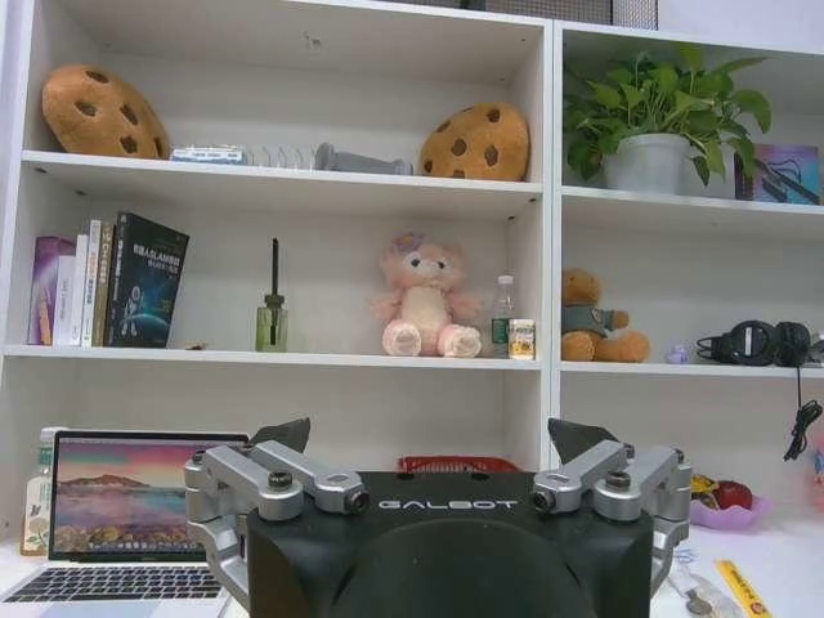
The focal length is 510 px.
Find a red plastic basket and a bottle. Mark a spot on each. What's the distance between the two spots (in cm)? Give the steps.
Red plastic basket: at (435, 460), depth ≈ 115.3 cm
Bottle: at (39, 488), depth ≈ 83.0 cm
Offset in the image plane ≈ 67.7 cm
Depth offset = 115.3 - 83.0 = 32.3 cm
Total distance = √(offset in the image plane² + depth offset²) = √(67.7² + 32.3²) = 75.0 cm
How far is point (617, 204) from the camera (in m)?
1.04
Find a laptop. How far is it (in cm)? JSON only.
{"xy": [124, 559], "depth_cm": 79.0}
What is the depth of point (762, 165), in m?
1.13
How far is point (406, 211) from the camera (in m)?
1.14
